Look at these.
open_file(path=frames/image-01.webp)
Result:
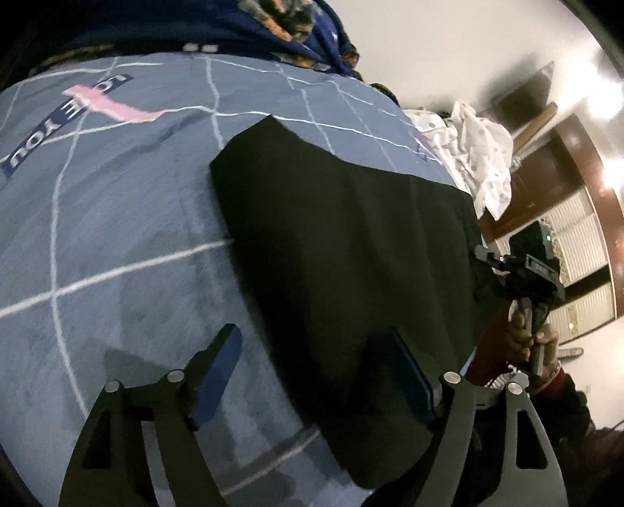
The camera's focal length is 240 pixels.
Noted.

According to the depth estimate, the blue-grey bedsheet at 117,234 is 99mm from the camera.
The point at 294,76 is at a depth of 276mm.
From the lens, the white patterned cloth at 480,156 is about 758mm away.
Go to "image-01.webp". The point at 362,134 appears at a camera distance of 306mm.
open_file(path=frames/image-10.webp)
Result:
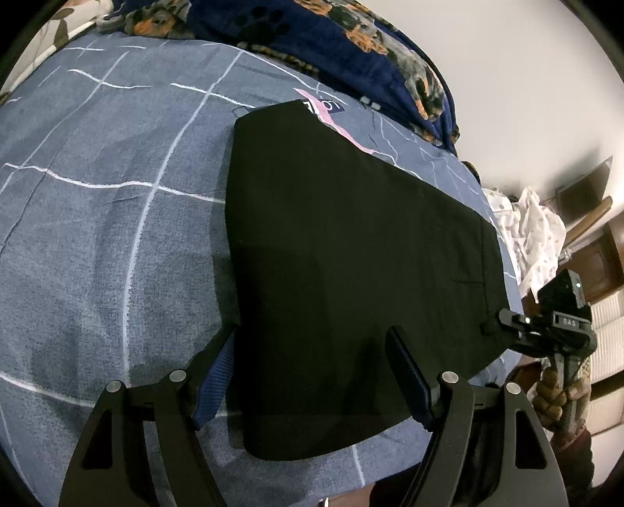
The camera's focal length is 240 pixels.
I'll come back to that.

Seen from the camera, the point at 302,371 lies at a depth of 104mm.
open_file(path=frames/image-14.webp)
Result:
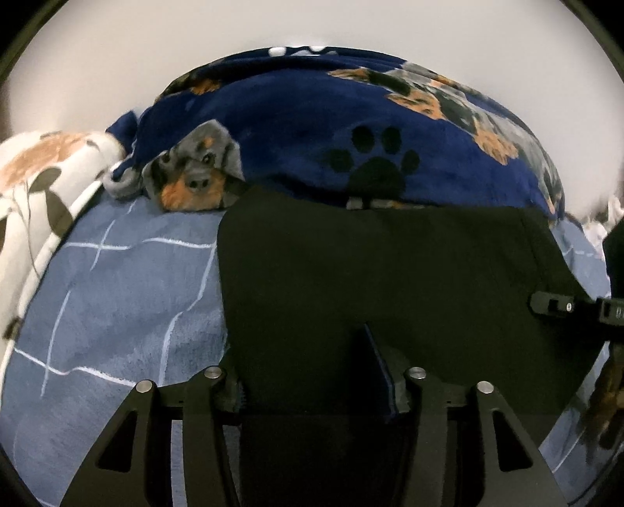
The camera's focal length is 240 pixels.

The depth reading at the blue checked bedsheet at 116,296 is 126mm.
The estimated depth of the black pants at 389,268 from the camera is 138mm.
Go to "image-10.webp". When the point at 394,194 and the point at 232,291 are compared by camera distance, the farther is the point at 394,194.
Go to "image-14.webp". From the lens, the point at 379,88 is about 183mm away.
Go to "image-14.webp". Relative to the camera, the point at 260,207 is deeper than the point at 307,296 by 43mm.
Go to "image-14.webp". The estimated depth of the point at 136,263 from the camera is 149mm.
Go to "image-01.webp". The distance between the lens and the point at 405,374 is 82mm.
